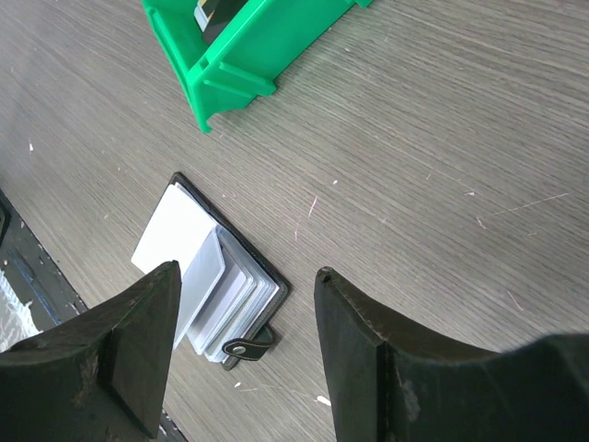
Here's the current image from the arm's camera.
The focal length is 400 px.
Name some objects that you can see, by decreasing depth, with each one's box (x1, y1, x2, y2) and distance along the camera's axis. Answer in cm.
1. white notebook: [132, 183, 280, 363]; 31.9 cm
2. green plastic bin: [143, 0, 373, 133]; 26.2 cm

